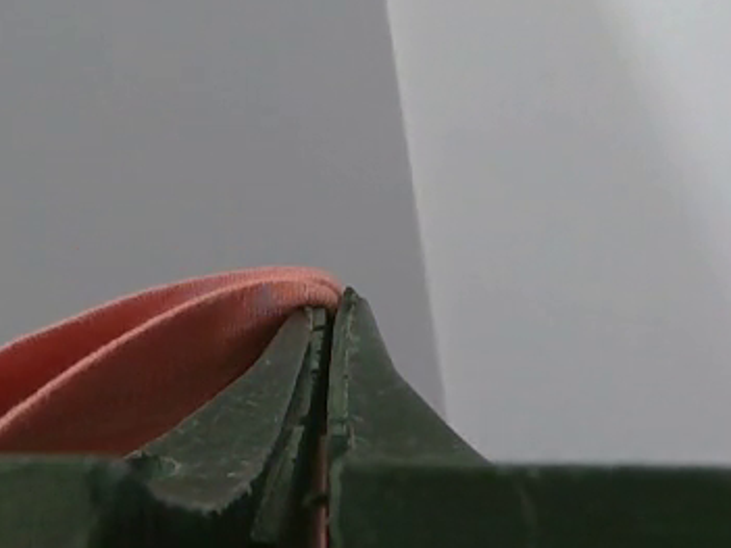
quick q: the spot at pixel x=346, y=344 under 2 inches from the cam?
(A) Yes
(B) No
(B)
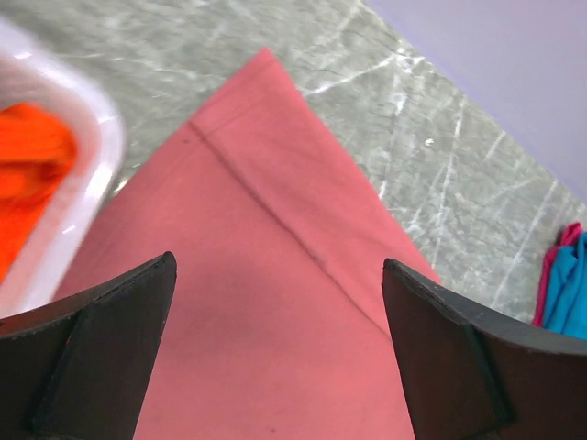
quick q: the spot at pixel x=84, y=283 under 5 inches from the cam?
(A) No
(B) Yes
(A)
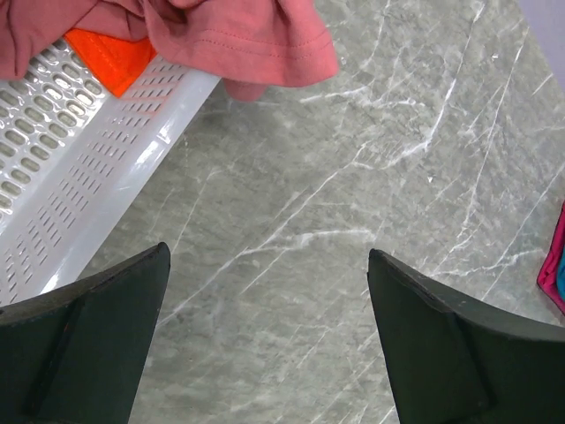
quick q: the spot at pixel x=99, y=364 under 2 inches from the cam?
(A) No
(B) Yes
(A)
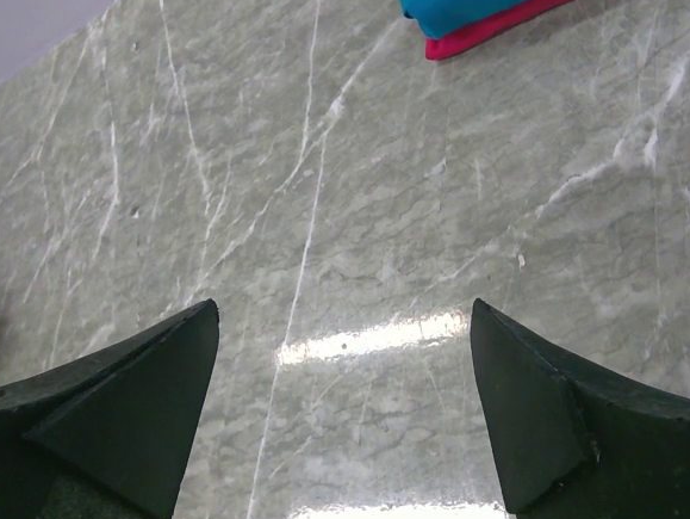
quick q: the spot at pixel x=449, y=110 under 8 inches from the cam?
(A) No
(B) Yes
(A)
